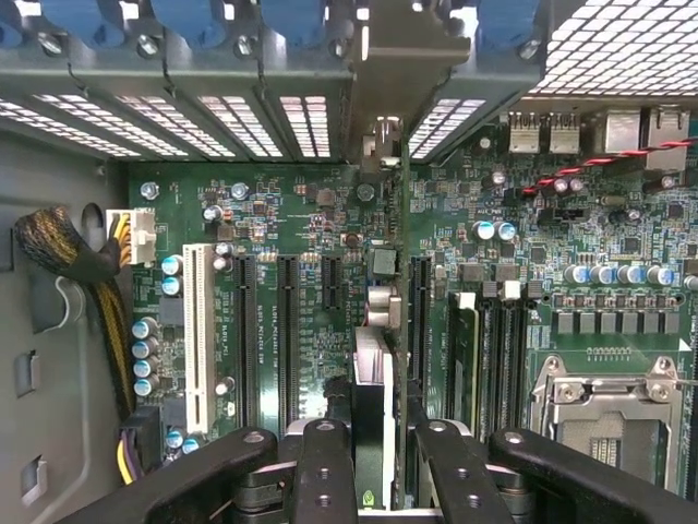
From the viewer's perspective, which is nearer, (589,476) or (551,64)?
(589,476)

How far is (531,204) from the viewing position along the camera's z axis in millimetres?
202

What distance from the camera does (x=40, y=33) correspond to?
0.088 meters

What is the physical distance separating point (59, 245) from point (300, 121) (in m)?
0.085

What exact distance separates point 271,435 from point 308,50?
8.8 cm

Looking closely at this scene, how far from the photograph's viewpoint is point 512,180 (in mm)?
201

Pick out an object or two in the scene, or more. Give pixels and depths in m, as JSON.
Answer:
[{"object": "green motherboard", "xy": [327, 218], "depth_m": 0.201}]

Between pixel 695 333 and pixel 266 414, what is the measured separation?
21.3 centimetres

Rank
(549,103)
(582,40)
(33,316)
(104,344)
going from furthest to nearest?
(104,344), (549,103), (33,316), (582,40)

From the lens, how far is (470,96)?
0.106m

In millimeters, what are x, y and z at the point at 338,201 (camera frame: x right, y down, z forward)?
(-4, -31, 201)

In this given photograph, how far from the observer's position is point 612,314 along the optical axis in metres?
0.200

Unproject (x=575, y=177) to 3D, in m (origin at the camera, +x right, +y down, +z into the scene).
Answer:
(0.107, -0.042, 0.201)

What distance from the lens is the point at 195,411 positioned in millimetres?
195

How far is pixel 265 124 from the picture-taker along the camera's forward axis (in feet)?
0.441

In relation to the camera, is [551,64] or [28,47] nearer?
[28,47]

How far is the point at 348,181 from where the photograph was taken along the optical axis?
20.1cm

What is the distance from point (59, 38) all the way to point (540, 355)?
0.706 feet
